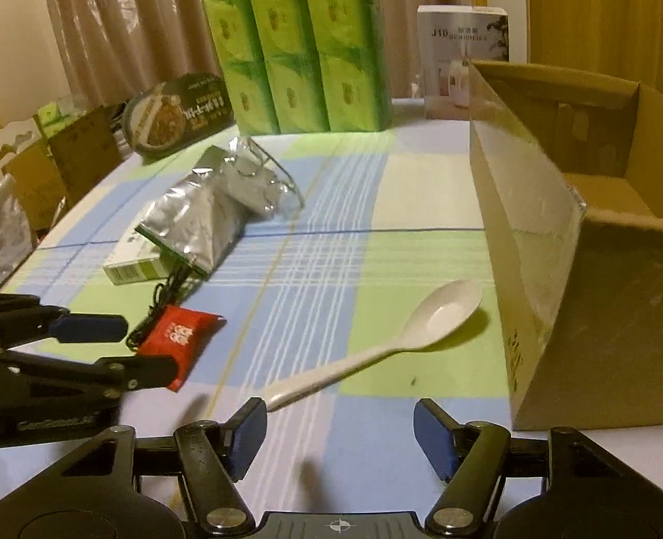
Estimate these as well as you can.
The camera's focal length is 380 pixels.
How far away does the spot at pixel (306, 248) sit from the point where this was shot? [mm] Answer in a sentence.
Seen from the camera, the spot at pixel (306, 248) lies at a depth of 337 millimeters.
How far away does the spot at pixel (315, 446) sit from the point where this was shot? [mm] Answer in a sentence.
Seen from the camera, the spot at pixel (315, 446) lies at a depth of 188 millimeters.
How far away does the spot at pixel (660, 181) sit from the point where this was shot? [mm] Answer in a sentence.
Seen from the camera, the spot at pixel (660, 181) lies at a depth of 291 millimeters.
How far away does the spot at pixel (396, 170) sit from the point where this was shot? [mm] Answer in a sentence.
Seen from the camera, the spot at pixel (396, 170) lies at a depth of 433 millimeters.
